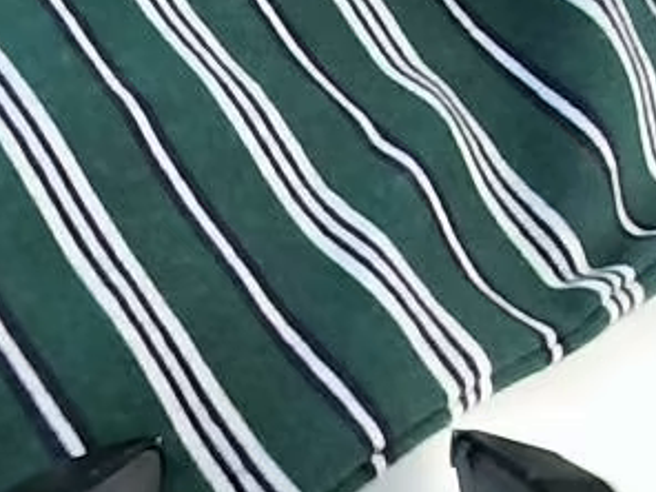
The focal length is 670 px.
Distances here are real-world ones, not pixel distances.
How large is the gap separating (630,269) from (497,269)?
0.03 metres

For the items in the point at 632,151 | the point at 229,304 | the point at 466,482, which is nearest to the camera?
the point at 466,482

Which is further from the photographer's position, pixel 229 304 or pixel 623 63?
pixel 623 63

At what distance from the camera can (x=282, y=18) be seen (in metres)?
0.17

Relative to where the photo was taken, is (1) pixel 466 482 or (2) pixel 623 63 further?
(2) pixel 623 63

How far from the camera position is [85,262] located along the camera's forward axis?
118 mm

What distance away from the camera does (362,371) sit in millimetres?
115

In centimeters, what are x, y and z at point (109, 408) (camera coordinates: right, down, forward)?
(-3.5, 2.6, 10.4)

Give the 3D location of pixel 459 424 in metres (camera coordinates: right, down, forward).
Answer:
(0.025, 0.033, 0.121)

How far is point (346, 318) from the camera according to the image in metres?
0.12

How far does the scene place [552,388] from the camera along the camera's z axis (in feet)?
0.43

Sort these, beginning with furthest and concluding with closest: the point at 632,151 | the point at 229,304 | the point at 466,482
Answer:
the point at 632,151
the point at 229,304
the point at 466,482

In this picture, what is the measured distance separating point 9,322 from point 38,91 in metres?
0.05

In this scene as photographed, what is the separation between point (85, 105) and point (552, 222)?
0.323 ft

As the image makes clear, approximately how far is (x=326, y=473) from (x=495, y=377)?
39 millimetres

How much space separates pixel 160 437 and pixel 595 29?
0.456 ft

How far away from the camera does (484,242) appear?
14.2 centimetres

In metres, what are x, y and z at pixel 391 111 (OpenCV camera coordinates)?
(0.014, -0.029, 0.159)

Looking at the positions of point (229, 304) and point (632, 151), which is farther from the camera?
point (632, 151)

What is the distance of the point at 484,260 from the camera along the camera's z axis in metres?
0.14

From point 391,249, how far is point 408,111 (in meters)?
0.04

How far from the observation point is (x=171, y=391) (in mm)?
107

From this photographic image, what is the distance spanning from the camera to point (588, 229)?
0.485 feet
